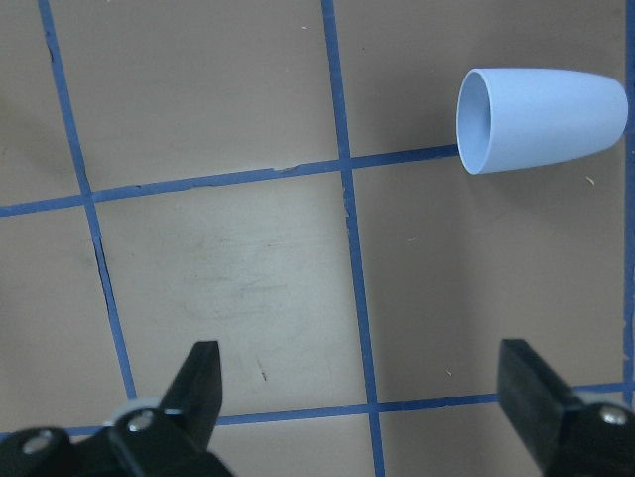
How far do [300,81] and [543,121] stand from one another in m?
0.194

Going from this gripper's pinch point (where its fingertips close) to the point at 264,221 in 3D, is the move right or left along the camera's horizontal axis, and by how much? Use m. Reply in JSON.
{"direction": "left", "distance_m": 0.067}

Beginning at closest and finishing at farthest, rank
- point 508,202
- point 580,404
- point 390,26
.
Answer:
point 580,404, point 390,26, point 508,202

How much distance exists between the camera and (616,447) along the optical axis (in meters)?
0.088

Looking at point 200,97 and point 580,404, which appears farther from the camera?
point 200,97

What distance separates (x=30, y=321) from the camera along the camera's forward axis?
1.495 ft

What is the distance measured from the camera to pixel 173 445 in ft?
0.291

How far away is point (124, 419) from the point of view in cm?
9.8

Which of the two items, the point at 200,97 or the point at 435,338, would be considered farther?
the point at 435,338

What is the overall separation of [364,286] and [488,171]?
152 mm

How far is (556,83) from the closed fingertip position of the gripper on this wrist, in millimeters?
267

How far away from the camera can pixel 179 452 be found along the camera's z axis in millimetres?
84

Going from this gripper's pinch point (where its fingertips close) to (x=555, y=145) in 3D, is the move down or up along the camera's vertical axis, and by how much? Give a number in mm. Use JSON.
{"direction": "up", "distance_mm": 104}

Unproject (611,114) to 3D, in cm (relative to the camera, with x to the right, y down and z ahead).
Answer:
(20.3, -8.7, 32.8)

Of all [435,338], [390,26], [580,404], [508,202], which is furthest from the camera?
[435,338]

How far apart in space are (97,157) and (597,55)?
17.13 inches

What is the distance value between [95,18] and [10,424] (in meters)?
0.416

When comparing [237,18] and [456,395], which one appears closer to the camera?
[237,18]

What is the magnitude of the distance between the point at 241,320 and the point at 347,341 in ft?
0.338

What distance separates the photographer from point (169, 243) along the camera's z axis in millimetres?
430

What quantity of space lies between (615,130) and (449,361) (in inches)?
9.40

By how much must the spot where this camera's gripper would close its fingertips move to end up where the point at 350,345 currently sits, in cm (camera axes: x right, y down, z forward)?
(1.2, 6.4, 28.2)

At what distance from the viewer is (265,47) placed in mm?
388

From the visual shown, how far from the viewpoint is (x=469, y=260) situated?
0.417 m

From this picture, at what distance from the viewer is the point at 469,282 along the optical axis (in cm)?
42.1

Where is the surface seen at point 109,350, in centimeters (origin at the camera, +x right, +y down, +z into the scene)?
(-21.3, 11.2, 45.8)

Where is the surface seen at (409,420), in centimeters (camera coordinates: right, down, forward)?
(8.2, 18.0, 45.4)
